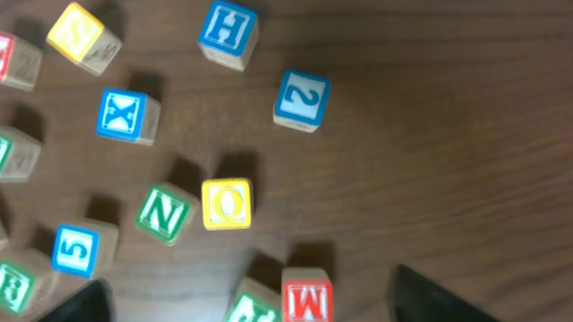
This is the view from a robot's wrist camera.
[request] If a box is put right beside the half-hidden cube at 302,97 on its left-hand side in the picture, is it horizontally closer to the yellow block at 77,30 than the half-hidden cube at 302,97 is?
[reply] yes
[request] A person faces the camera. To push the yellow-faced cube at 226,193 toward the yellow block at 77,30, which way should they slide it, their right or left?
[reply] right
